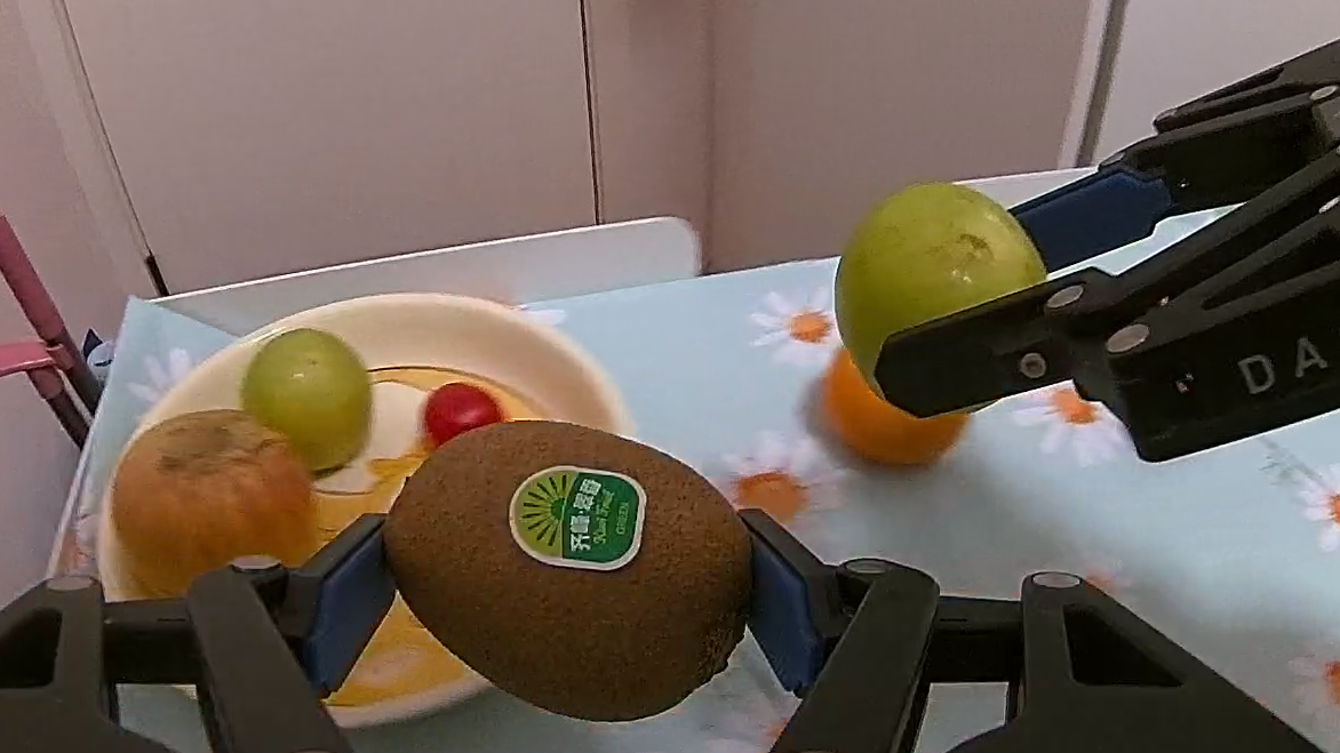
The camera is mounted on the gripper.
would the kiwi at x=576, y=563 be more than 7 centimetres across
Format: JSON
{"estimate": false}
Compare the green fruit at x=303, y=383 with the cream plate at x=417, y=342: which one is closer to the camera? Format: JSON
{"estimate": "green fruit"}
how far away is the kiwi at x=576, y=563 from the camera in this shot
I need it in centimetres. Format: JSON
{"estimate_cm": 11.9}
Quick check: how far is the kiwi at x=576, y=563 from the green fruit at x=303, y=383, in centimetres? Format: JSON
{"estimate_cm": 20.9}
